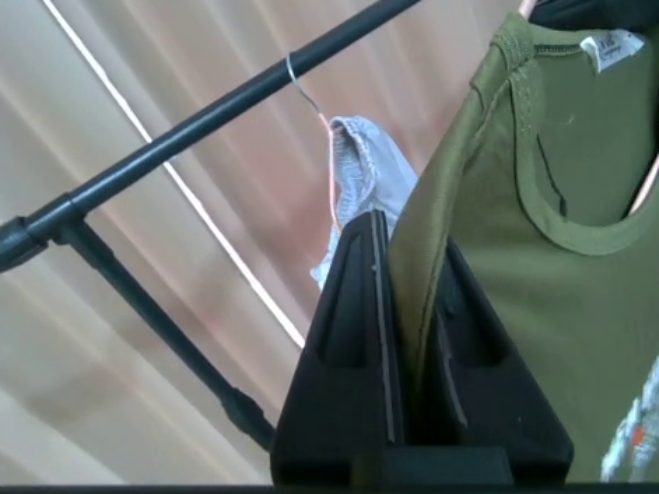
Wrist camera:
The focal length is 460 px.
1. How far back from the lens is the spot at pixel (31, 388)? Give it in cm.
64.7 cm.
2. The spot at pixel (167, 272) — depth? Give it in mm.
661 mm.
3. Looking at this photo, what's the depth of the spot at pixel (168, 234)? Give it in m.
0.642 m.
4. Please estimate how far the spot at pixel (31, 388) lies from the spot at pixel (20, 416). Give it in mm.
46 mm.
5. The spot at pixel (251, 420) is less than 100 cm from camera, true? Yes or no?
Yes.
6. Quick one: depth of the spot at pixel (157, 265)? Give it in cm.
65.2 cm.
